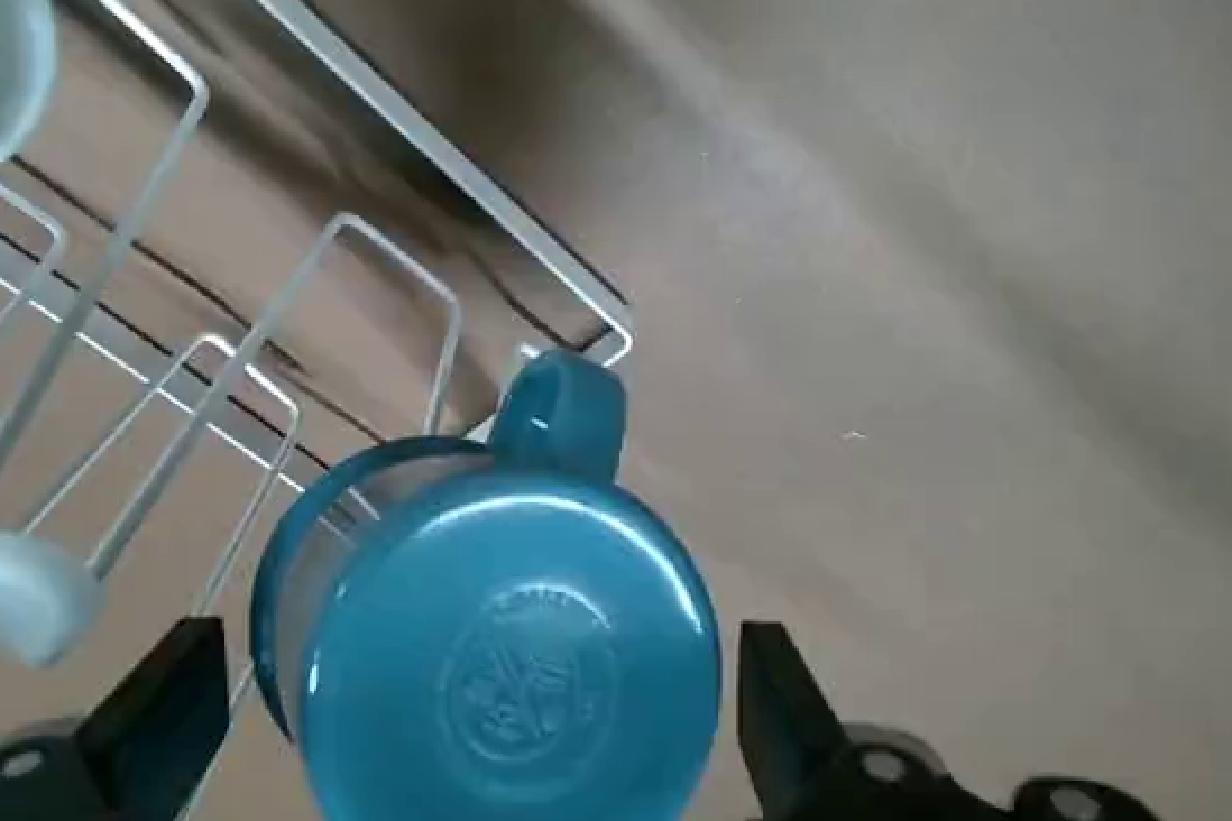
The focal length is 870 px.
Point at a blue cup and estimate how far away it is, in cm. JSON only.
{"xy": [488, 638], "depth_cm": 12.4}
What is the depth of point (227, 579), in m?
0.363
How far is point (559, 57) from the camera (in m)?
0.223
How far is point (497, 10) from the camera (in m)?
0.217
